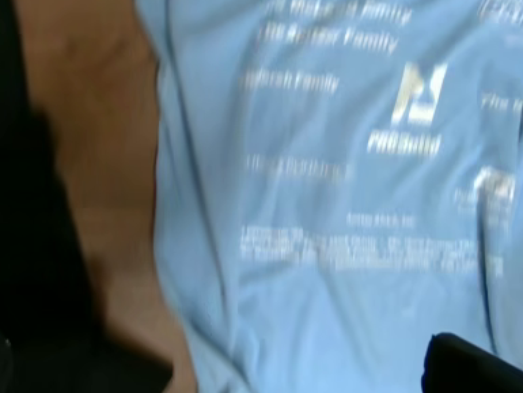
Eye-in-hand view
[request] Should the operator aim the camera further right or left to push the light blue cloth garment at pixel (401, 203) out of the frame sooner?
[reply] left
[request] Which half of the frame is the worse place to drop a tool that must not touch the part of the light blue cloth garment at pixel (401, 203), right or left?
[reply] right
